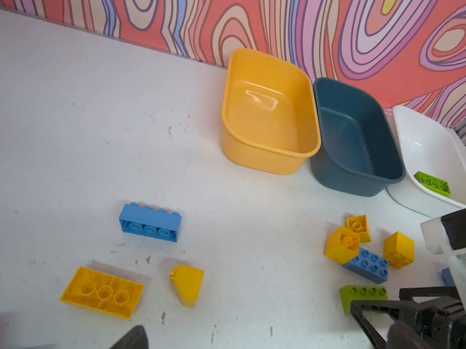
If we keep only the pixel columns to the left of the square yellow brick @ <398, 252>'s center, is the studded blue brick @ <146, 222>'s center kept?

Yes.

If this photo were printed and then turned round through a half circle, which side would the square yellow brick @ <398, 252> be on, left or right?

Left.

Would lifting the studded blue brick @ <146, 222> straight up in the picture leave it on the left side of the image?

Yes.

